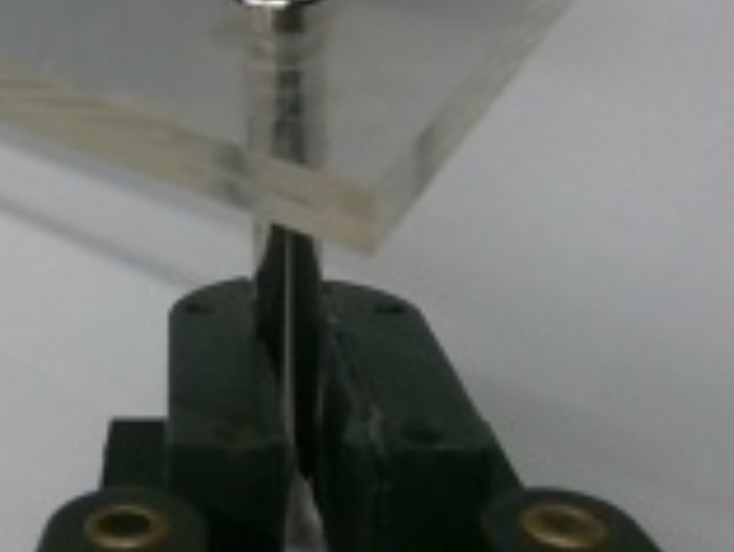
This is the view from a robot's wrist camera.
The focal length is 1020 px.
1. Which sits in front relative to the camera, pixel (441,194) or pixel (208,526)?
Pixel (208,526).
2. Out of pixel (189,273) and pixel (530,516), which is closer in?
Pixel (530,516).
3. How far would I have to move to get from pixel (530,516) to pixel (95,287) in a straight line?
90 mm.
4. I want to know how far pixel (628,404) is from the camera.
126 mm.
5. the depth at pixel (437,268)?
140 mm.
6. What's the depth to pixel (95,287)?
144 mm.
